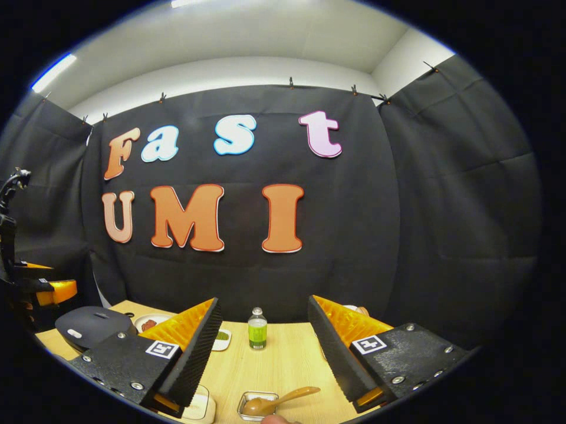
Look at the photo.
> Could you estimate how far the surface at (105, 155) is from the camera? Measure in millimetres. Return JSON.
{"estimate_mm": 649}
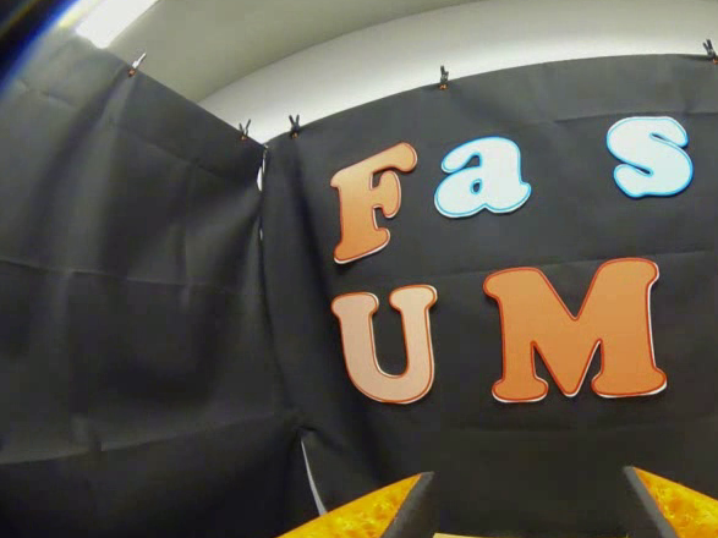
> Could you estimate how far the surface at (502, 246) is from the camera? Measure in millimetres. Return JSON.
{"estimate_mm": 837}
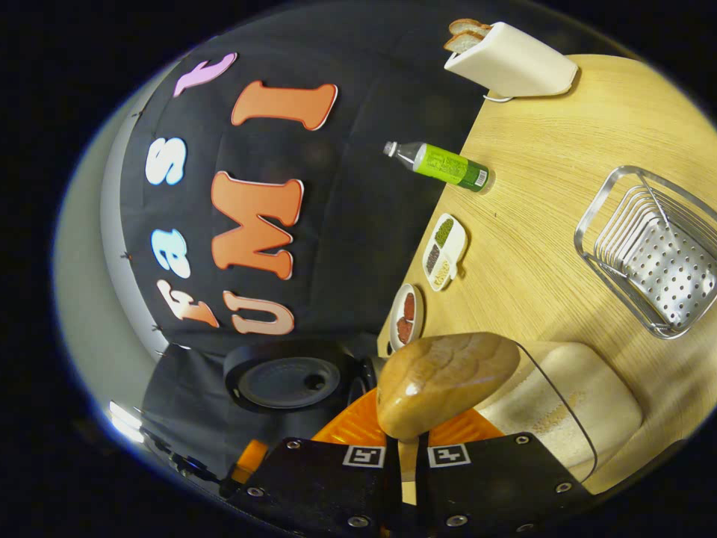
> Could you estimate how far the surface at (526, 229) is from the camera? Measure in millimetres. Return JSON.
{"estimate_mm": 261}
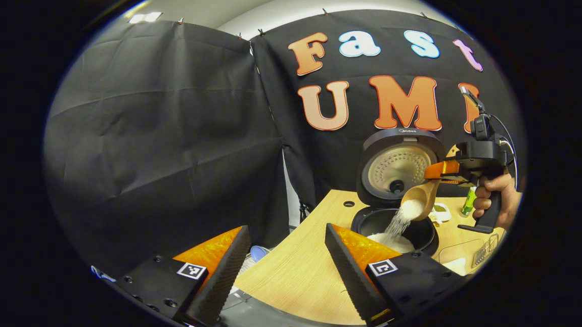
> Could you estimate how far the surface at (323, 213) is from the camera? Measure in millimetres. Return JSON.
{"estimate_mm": 745}
